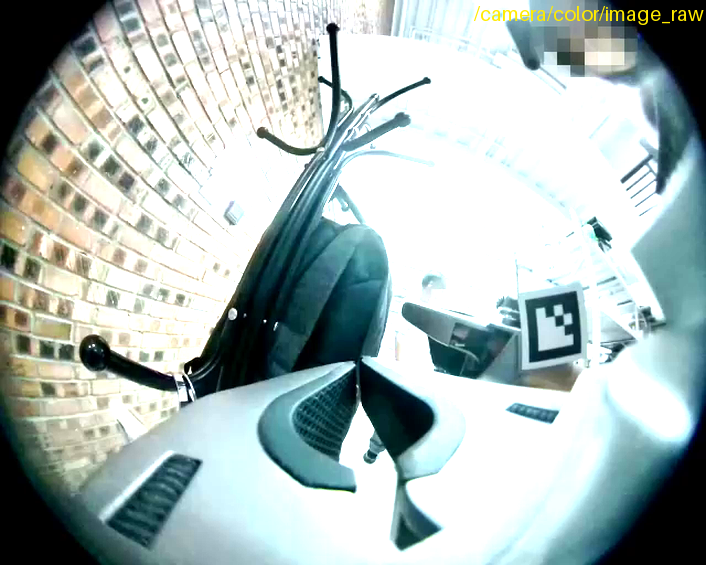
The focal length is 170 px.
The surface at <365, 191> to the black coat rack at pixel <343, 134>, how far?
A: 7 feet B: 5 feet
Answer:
A
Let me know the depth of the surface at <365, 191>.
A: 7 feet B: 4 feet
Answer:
A
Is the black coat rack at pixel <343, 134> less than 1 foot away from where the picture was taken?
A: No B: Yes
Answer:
B
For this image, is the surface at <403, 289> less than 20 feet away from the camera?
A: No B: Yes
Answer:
B
